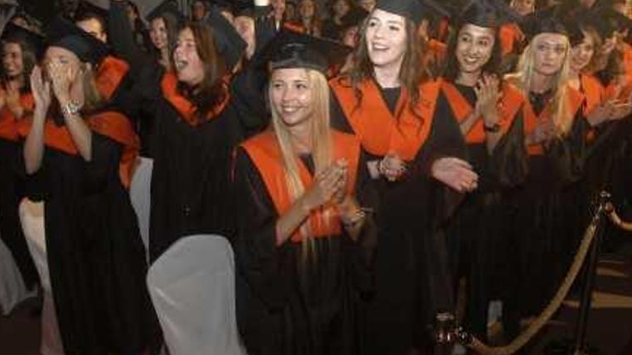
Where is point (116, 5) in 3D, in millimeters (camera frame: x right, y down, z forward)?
(-1192, -1029, 3813)

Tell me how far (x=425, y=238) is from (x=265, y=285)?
109cm

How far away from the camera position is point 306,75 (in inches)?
105

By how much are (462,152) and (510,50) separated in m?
1.73

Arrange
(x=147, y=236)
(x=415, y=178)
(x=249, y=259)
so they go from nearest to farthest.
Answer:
(x=249, y=259), (x=415, y=178), (x=147, y=236)

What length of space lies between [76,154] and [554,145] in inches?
109

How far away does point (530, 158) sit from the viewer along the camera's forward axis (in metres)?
3.91

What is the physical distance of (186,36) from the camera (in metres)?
3.55

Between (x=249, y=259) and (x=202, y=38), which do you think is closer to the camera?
(x=249, y=259)

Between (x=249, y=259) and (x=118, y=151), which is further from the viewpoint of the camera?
(x=118, y=151)

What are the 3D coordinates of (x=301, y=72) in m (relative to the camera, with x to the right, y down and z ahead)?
(-0.06, -0.44, 2.66)

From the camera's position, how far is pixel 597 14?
185 inches

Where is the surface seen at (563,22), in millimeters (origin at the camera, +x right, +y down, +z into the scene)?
(1671, -1052, 4338)

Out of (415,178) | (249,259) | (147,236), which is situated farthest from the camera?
(147,236)

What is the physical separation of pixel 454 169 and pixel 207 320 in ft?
4.50

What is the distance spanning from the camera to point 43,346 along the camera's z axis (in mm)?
4261

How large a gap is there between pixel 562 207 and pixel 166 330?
9.01 feet

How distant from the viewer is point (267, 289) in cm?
272

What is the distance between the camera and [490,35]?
3.62 meters

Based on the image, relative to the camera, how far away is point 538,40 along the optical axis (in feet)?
12.5

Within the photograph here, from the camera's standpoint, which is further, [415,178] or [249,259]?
[415,178]

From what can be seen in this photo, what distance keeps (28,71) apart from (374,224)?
9.66 ft

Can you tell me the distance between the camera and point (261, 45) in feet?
11.8
